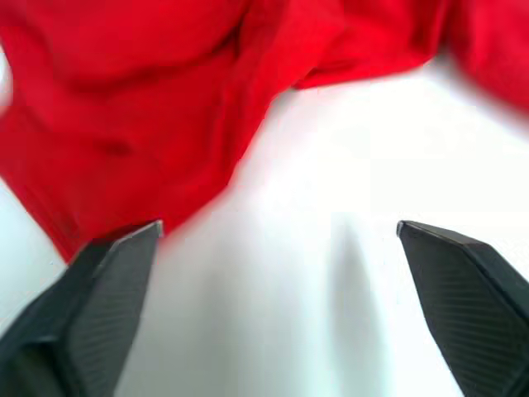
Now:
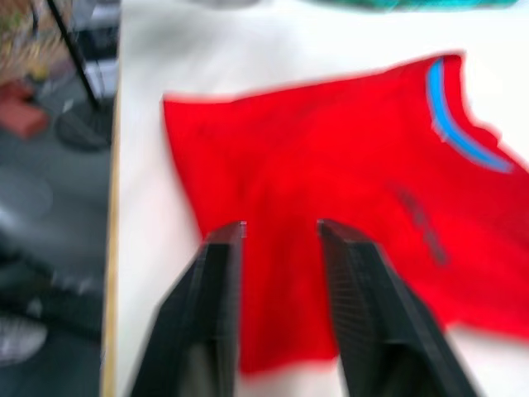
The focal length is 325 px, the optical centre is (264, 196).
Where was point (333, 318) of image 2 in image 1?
on the gripper
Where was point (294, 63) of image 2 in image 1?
out of view
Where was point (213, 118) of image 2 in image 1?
out of view
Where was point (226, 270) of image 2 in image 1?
on the gripper
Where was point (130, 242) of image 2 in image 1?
out of view
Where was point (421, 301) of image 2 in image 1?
on the gripper
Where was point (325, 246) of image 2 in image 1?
on the gripper
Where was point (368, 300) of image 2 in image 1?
on the gripper
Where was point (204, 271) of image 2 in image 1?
on the gripper
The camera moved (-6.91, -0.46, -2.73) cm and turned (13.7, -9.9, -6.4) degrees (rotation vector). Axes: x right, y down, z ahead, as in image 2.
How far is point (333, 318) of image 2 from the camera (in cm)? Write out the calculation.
Same point in image 1: it moves with the camera, so can't triangulate
Depth ≈ 8.5 cm
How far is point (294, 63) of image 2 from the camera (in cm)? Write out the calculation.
Same point in image 1: out of view, so can't triangulate
Depth ≈ 26.2 cm
